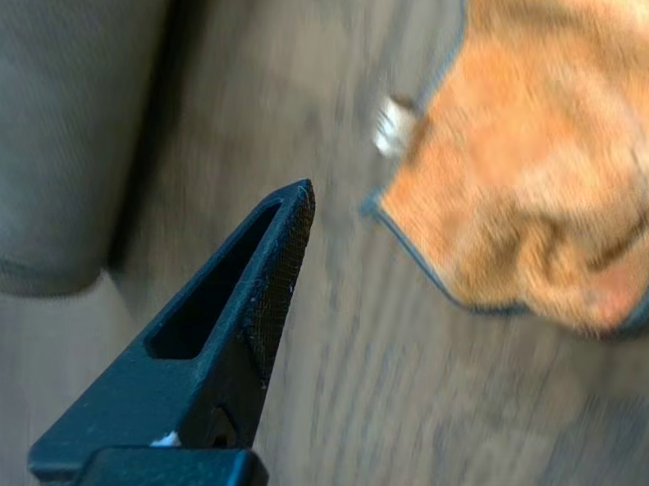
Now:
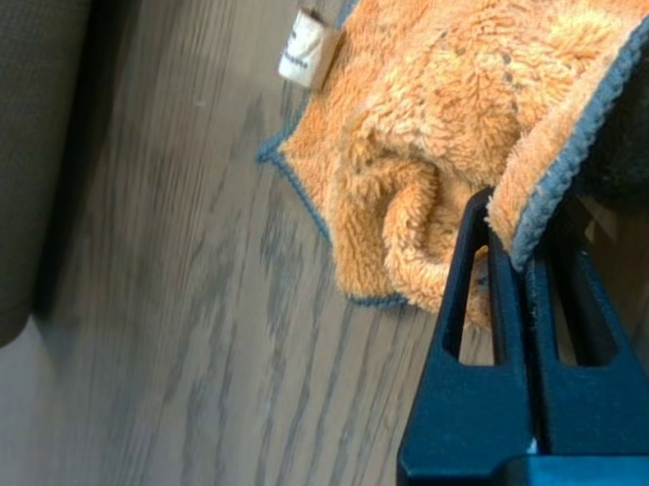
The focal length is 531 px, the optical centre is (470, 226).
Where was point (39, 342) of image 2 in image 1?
[113, 288]
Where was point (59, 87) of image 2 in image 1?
[144, 85]
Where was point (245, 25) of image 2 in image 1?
[305, 47]
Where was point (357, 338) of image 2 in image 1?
[397, 283]
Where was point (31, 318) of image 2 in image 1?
[103, 269]
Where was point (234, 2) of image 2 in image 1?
[295, 27]
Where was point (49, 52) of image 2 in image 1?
[141, 59]
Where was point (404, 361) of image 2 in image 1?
[432, 299]
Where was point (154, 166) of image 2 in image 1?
[224, 150]
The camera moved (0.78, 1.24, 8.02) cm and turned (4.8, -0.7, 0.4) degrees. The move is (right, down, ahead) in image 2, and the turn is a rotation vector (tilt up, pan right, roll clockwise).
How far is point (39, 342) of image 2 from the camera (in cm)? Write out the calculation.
In image 1: (113, 288)
Lens distortion: small
With the camera's turn undone = (113, 288) rotated by (-4.8, 0.7, -0.4) degrees = (118, 335)
Shift in x = 118 - 39 = 79 px
Pixels from centre = 118 - 470 = -352 px
Depth = (focal length * move right - pixels from centre * move ahead) / shift = (531 * 0.78 - (-352) * 8.02) / 79 = (414.18 - (-2823.04)) / 79 = 3237.22 / 79 = 41.0 cm
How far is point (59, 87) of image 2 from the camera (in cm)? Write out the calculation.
In image 1: (144, 85)
Lens distortion: small
With the camera's turn undone = (144, 85) rotated by (-4.8, 0.7, -0.4) degrees = (158, 135)
Shift in x = 158 - 59 = 99 px
Pixels from centre = 158 - 470 = -312 px
Depth = (focal length * move right - pixels from centre * move ahead) / shift = (531 * 0.78 - (-312) * 8.02) / 99 = (414.18 - (-2502.24)) / 99 = 2916.42 / 99 = 29.5 cm
